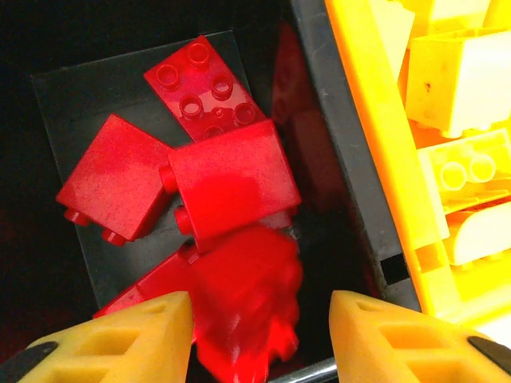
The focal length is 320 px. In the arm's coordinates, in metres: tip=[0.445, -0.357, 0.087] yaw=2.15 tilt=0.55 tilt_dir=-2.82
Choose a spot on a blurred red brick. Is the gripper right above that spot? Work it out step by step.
Blurred red brick: pixel (243, 327)
Spot straight below the gripper: (258, 303)
Offset right in the image ≈ -0.005 m
Offset up in the image ≈ -0.006 m
Image right, in the arm's axes = (cos(yaw), sin(yaw)) = (cos(2.15), sin(2.15)) = (-0.547, 0.837)
Image up, in the arm's axes = (-sin(yaw), cos(yaw)) = (-0.837, -0.547)
Move = offset right × image right + offset up × image up = -0.005 × (-0.547, 0.837) + (-0.006) × (-0.837, -0.547) = (0.008, -0.001) m
Goal = tip + move = (0.445, -0.357) + (0.008, -0.001) = (0.453, -0.358) m
Distance to move = √(0.008² + (-0.001)²) = 0.008 m
Lined up (within 0.02 m)? 0.008 < 0.02, so yes
